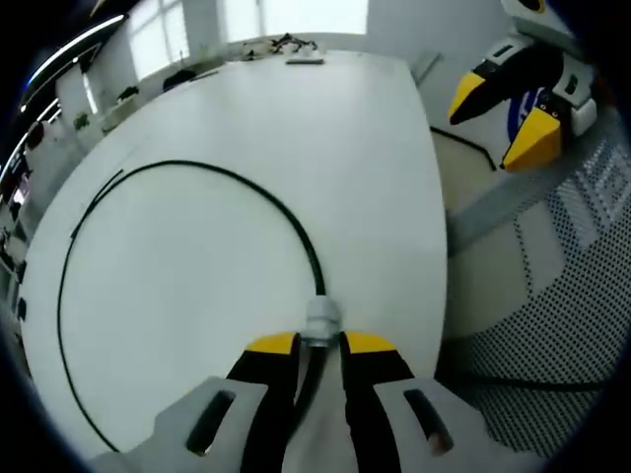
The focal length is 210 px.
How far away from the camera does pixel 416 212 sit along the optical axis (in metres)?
0.182

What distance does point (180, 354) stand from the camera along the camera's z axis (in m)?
0.108

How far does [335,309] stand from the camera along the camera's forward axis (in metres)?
0.124

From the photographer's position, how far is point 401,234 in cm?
16.8

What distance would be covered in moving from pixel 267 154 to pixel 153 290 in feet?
0.635

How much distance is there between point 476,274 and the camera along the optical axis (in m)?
0.136

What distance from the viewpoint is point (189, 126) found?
0.309m

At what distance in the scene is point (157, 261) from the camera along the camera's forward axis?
0.149 m

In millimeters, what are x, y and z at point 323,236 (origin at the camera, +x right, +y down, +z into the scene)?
(4, -2, 166)

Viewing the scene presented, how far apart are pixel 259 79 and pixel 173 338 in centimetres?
69.5

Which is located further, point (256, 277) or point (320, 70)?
point (320, 70)

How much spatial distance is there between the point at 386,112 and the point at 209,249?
361 mm

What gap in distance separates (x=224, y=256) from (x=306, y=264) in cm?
6.6

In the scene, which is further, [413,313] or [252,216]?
[252,216]

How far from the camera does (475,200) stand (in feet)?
0.522

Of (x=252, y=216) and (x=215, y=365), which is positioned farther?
(x=252, y=216)

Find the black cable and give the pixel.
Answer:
[281,207]

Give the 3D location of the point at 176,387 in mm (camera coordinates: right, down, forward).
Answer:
(-101, 107, 93)

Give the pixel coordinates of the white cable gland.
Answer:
(321, 317)
